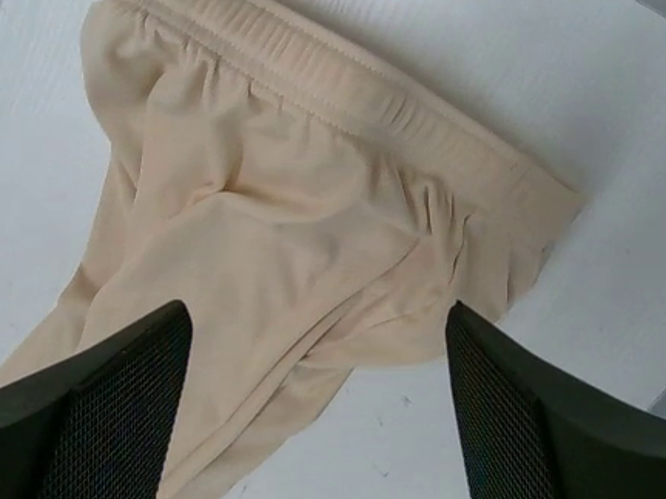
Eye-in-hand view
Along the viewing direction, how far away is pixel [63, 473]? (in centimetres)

around 8.4 centimetres

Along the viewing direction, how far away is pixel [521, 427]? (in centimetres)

around 9.0 centimetres

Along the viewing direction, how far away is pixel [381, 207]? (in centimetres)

around 28.5 centimetres

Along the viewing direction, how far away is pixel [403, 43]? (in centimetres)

around 28.3 centimetres

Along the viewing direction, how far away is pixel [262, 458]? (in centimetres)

around 37.4 centimetres

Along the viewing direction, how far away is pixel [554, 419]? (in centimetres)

around 7.9 centimetres

